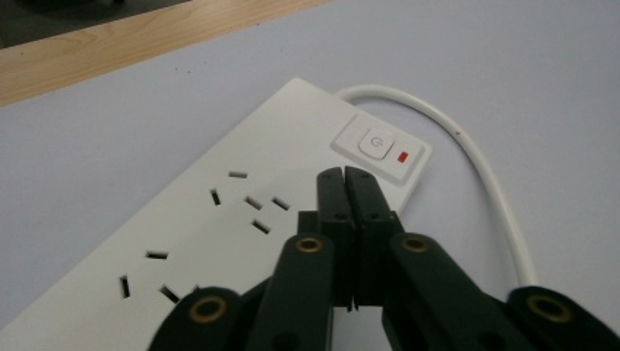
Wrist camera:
**Question:** Which way across the photo must the white power strip be dragged so that it reaches the switch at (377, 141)? Answer right or left.
**Answer:** right

**Question:** Hey, can you tell me if the switch is wider than 30 mm?
**Answer:** no

**Question:** With respect to the picture, does the white power strip head down or up to reach the switch?
**Answer:** up

